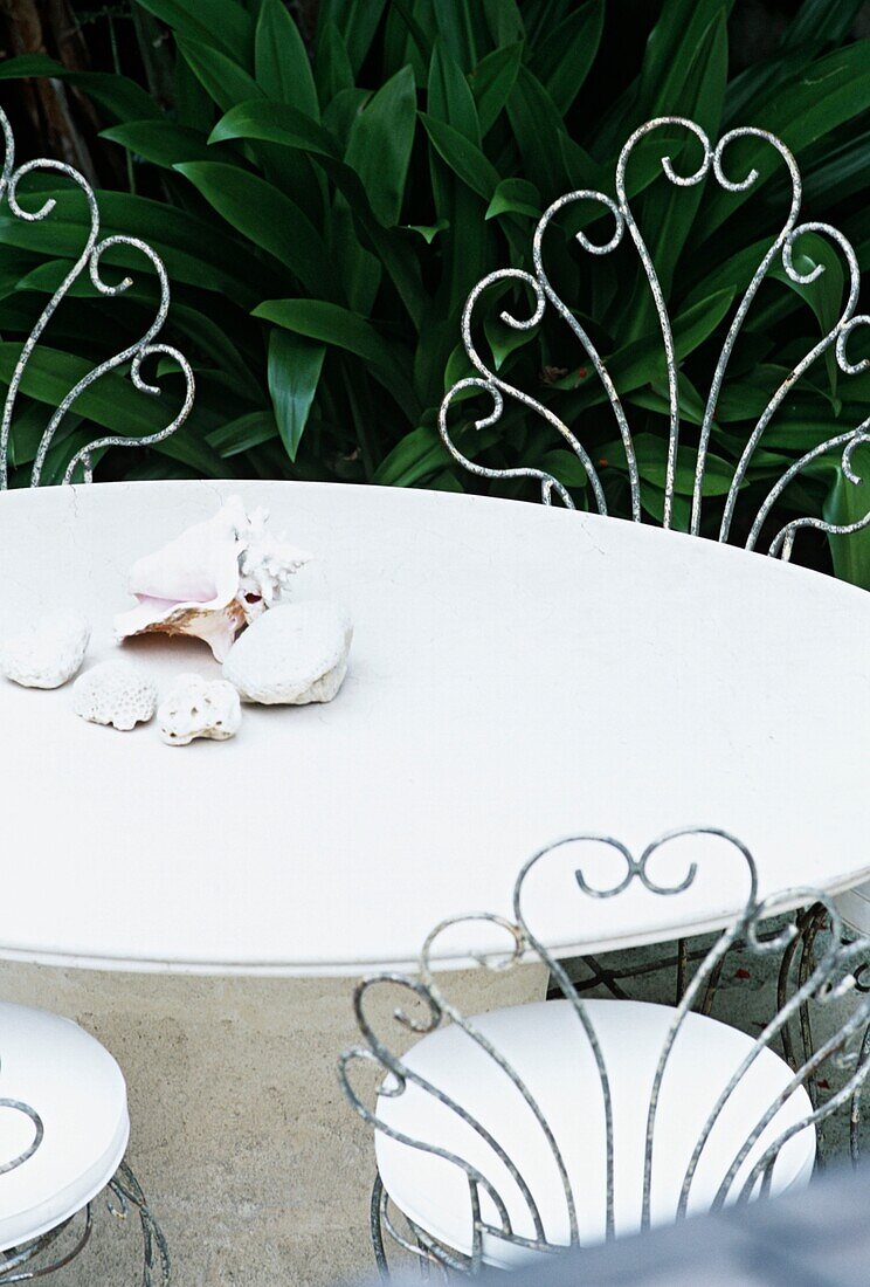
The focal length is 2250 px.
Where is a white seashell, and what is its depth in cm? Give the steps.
Position in the image: (209, 578)
Edges: (115, 630), (284, 542)
Size in the image = √((284 − 115)² + (630 − 542)²) = 191 px
Physical size ≈ 17.7 cm
Depth = focal length × physical size ÷ size in the image = 2250 × 17.7 ÷ 191 = 208.5 cm
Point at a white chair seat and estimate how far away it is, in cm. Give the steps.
Position in the image: (580, 1120)
Edges: (375, 1143), (808, 1096)
Size in the image = √((808 − 375)² + (1143 − 1096)²) = 436 px
Physical size ≈ 35.4 cm
Depth = focal length × physical size ÷ size in the image = 2250 × 35.4 ÷ 436 = 182.7 cm
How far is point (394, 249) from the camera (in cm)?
302.1
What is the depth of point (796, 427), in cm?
308.3
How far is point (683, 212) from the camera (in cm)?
302.8
